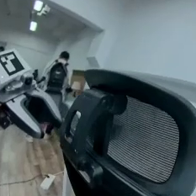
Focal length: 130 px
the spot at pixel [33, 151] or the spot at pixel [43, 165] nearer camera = spot at pixel [43, 165]
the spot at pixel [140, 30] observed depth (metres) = 1.70
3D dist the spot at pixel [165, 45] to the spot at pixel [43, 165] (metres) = 2.05
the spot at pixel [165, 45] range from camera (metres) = 1.28
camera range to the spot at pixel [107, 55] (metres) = 2.25
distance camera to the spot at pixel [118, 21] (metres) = 2.26
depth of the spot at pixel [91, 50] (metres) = 2.44
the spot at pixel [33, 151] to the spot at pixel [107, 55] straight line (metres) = 1.86
